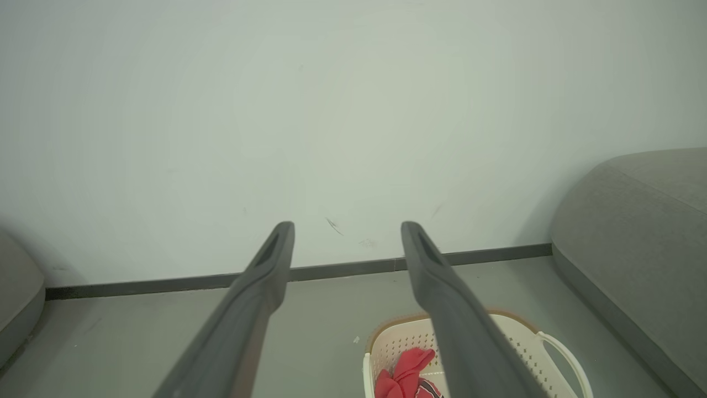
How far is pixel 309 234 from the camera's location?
0.68 metres

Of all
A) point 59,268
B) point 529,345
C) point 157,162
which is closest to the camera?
point 529,345

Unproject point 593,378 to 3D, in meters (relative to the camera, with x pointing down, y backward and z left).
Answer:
(0.356, -0.489, -0.457)

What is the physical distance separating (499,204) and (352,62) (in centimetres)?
49.2

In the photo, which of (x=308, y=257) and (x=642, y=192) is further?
(x=308, y=257)

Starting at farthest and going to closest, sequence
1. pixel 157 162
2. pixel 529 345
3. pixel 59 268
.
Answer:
pixel 59 268 > pixel 157 162 > pixel 529 345

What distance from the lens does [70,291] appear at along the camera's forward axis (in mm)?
682

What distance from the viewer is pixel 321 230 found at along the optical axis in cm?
67.5

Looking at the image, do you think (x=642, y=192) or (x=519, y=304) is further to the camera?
(x=519, y=304)

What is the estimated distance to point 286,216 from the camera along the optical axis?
645 mm

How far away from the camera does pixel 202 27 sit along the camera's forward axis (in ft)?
1.44

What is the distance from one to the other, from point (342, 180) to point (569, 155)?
0.53 m

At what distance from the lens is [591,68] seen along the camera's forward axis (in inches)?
20.26

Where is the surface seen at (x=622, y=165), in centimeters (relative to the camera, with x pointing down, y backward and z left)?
(-5.5, -52.8, -54.3)

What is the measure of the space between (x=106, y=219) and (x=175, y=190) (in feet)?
0.64

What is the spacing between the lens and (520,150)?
60.1 centimetres

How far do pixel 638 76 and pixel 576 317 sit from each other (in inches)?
21.18

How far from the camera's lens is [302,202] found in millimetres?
630

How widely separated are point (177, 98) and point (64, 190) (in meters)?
0.36

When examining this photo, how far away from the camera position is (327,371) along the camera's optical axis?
52.4 centimetres

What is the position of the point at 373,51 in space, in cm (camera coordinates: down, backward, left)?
(-25.0, -47.7, -3.4)

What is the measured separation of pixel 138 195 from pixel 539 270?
3.308ft

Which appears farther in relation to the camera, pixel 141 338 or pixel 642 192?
pixel 141 338
